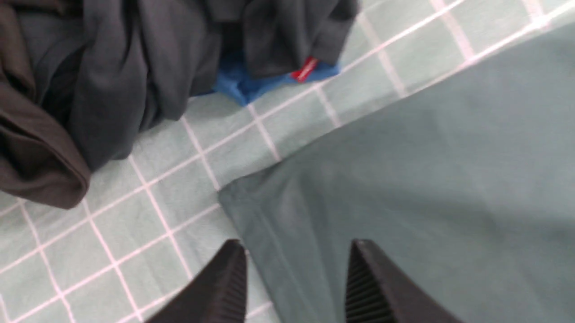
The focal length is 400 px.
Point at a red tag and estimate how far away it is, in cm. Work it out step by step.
Pixel: (300, 74)
Edges: (296, 80), (313, 58)
Span in pixels = sqrt((313 - 296)**2 + (80 - 58)**2) = 28 px
True span ~ 1.9 cm
Distance from the camera = focal length * true span / span in pixels = 400 * 1.9 / 28 = 27.1 cm
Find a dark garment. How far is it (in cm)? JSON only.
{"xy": [438, 180], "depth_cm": 26.3}
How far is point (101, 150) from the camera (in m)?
0.27
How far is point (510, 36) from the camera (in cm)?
26.3
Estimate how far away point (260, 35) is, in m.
0.24
